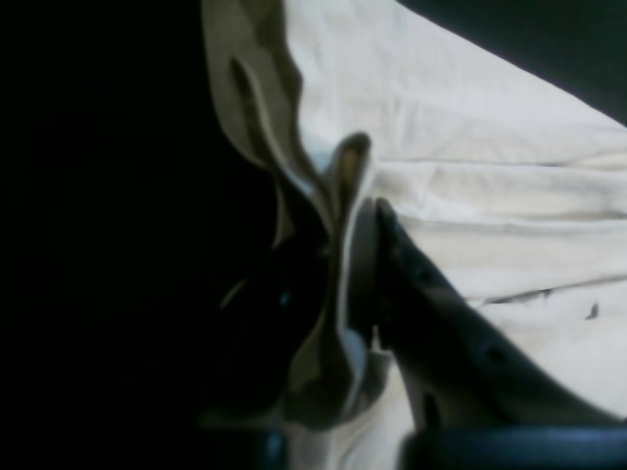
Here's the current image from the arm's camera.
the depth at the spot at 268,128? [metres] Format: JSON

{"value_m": 0.103}

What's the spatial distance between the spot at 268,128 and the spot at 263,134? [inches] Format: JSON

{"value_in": 0.1}

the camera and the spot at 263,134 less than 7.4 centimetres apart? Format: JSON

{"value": false}

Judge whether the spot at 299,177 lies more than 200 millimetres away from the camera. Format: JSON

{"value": false}

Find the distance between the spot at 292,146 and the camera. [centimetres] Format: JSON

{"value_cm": 10.4}

